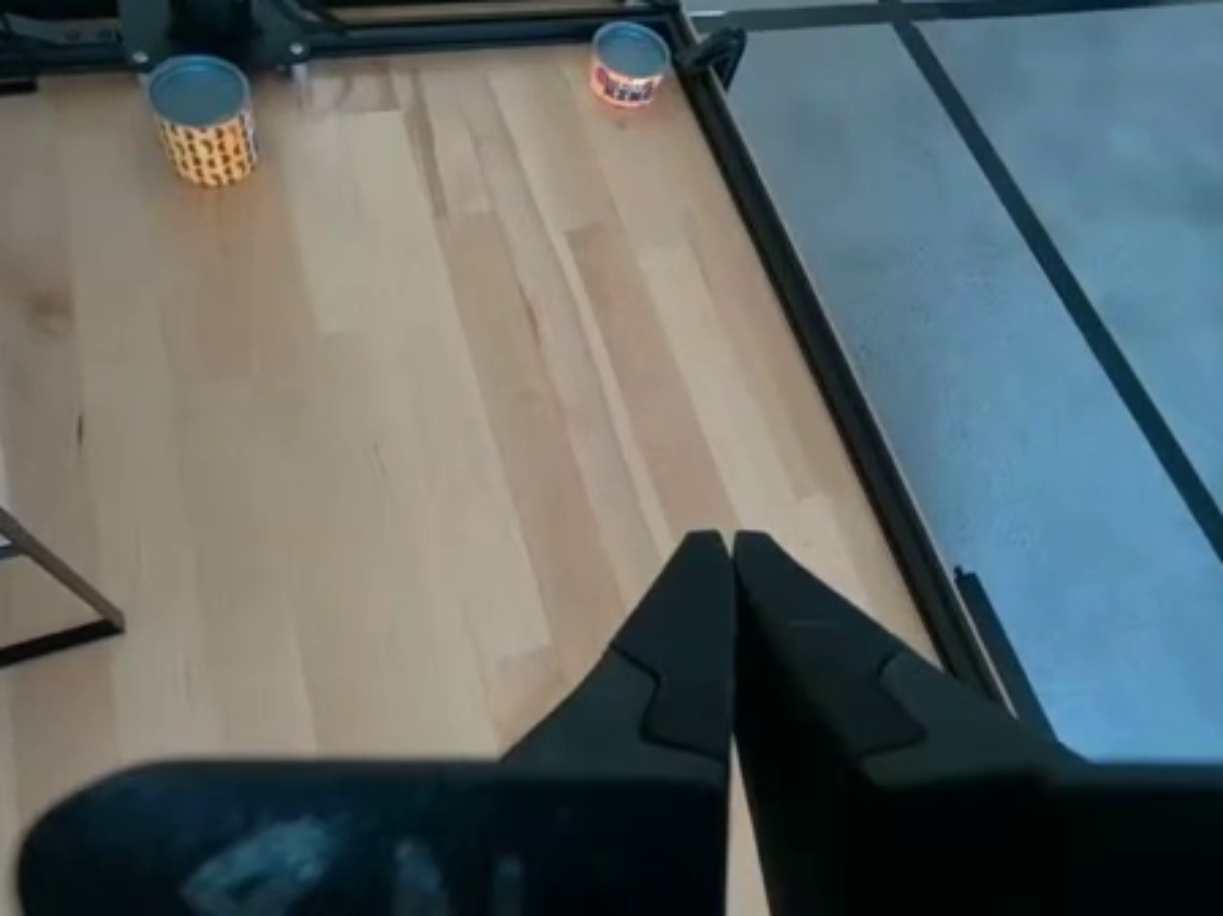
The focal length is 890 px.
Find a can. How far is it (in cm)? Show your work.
Location: (202, 99)
Edges: (190, 56), (222, 186)
Span in pixels = √((222 − 190)² + (186 − 56)²) = 134 px
Real span ≈ 8.6 cm
Depth = focal length × real span ÷ span in pixels = 890 × 8.6 ÷ 134 = 57.1 cm
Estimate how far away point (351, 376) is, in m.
0.579
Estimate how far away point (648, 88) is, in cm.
72.8
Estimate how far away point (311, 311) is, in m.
0.594
